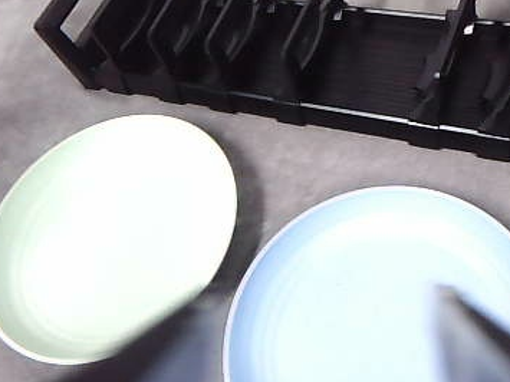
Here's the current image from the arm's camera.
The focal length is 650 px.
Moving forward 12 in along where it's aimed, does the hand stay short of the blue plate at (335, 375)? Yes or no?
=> no
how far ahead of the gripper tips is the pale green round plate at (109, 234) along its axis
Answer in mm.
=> 333 mm
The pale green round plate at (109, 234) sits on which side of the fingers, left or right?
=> left
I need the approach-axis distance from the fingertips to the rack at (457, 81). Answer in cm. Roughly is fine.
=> 36 cm
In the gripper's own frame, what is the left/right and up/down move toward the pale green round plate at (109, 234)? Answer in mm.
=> 173 mm to the left, 150 mm down
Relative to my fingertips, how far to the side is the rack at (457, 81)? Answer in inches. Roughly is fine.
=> 4 in to the right
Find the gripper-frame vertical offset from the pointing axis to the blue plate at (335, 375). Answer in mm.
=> 189 mm down
